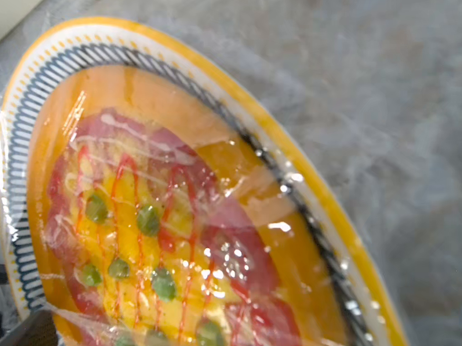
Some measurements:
### how far to the plastic wrap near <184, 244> from the fingertips
Reply in plain English.
Straight-line range from the fingertips to the plastic wrap: 0.025 metres.

### Determine the left-right offset of the plate near <87, 43> from the fingertips. Reply in plain English.
Laterally, the plate near <87, 43> lies away from the gripper tips by 0.046 metres left.

### What is the remaining forward travel for the fingers to reach the plate near <87, 43>? Reply in plain English.
In the gripper's forward direction, the gap from the tips to the plate near <87, 43> measures 0.057 metres.

### My hand camera: how far up or down to the plate near <87, 43> from my aim? Reply in plain English.
Aligning the fingers with the plate near <87, 43>, as seen in the wrist camera, takes a vertical move of 0.071 metres up.

